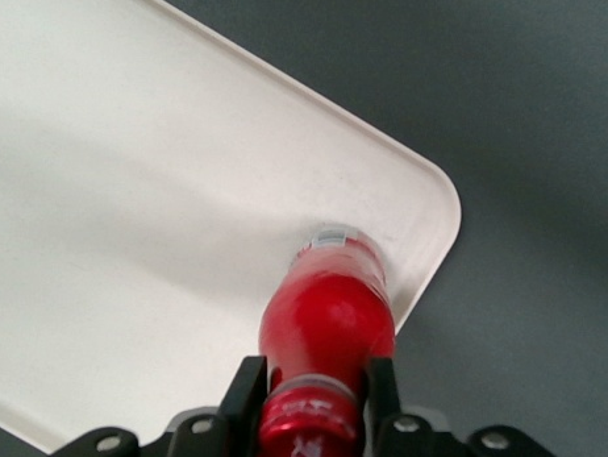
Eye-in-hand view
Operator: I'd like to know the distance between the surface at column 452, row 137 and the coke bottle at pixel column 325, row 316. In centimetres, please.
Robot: 17.5 cm.
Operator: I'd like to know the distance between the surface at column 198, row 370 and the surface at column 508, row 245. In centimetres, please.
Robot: 20.4 cm.
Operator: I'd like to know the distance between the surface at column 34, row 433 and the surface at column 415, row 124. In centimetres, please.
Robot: 30.1 cm.
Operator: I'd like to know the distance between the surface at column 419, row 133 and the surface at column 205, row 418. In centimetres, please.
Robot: 22.3 cm.
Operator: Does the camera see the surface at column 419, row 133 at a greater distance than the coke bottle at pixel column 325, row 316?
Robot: Yes.
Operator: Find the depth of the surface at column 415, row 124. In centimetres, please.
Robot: 29.6 cm.
